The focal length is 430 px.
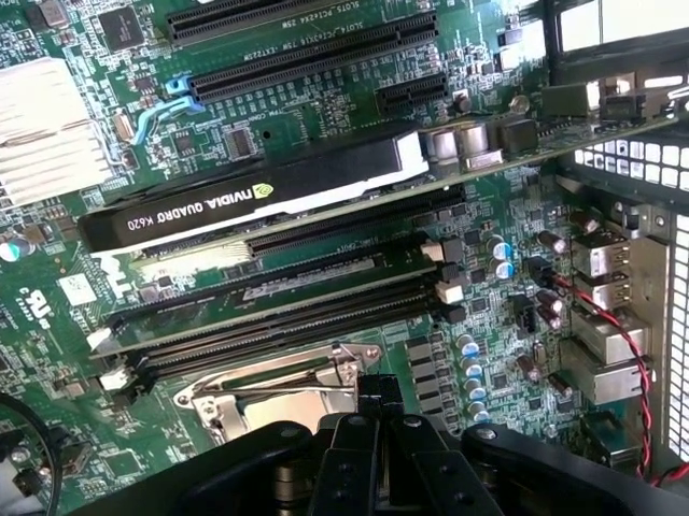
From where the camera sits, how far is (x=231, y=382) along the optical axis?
202 millimetres

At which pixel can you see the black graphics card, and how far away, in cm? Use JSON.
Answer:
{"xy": [231, 204], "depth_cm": 10.3}

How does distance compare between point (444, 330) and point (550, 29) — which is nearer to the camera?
point (550, 29)

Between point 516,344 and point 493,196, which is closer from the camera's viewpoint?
point 493,196

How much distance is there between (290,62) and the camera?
0.479 feet

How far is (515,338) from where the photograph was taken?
8.09 inches

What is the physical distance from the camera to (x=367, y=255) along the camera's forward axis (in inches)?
6.96

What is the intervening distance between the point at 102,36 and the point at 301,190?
0.357 feet

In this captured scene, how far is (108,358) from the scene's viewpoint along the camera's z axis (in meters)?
0.17

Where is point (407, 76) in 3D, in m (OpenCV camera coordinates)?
(0.024, -0.071, 0.160)

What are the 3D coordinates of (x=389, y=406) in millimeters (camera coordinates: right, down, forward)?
(13, 43, 126)

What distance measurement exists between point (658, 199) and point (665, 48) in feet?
0.14

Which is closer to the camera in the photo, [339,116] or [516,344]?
[339,116]

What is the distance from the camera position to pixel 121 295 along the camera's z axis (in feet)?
0.61

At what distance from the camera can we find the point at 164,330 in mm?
162

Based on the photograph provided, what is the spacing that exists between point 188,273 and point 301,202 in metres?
0.10

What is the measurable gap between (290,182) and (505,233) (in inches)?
4.69

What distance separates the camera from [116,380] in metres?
0.18
